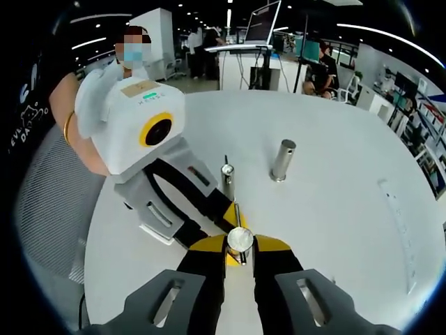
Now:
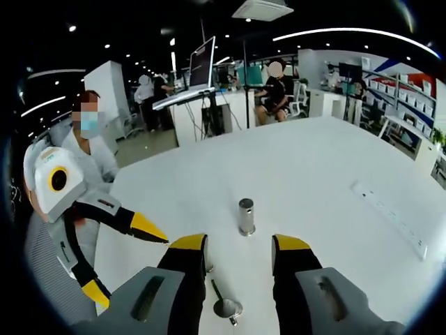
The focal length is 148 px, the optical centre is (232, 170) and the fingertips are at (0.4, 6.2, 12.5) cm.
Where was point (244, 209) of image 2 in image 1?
[285, 148]
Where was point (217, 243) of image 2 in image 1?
[247, 177]
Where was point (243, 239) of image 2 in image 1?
[272, 182]
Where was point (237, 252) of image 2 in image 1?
[263, 193]
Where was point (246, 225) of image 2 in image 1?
[279, 170]
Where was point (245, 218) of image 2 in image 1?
[282, 160]
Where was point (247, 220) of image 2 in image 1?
[282, 165]
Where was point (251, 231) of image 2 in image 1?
[281, 178]
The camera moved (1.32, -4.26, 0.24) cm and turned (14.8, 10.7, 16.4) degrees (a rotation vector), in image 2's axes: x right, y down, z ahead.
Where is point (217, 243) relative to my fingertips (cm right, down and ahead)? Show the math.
Same point in image 1: (247, 177)
Lens distortion: too large to triangulate
Estimated depth ~ 20.4 cm
Right of the camera ~ -2.2 cm
Down from the camera ~ 11.0 cm
Offset = (right, down, depth) - fingertips = (-2.2, 11.0, 20.4) - (0.4, 6.2, 12.5) = (-2.6, 4.8, 7.9) cm
Between the fingers? no
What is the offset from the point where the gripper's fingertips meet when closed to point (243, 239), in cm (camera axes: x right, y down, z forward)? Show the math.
Same point in image 1: (272, 182)
Lens distortion: too large to triangulate
Estimated depth ~ 20.6 cm
Right of the camera ~ 1.7 cm
Down from the camera ~ 10.4 cm
Offset = (right, down, depth) - fingertips = (1.7, 10.4, 20.6) - (0.4, 6.2, 12.5) = (1.3, 4.2, 8.1) cm
Between the fingers? no
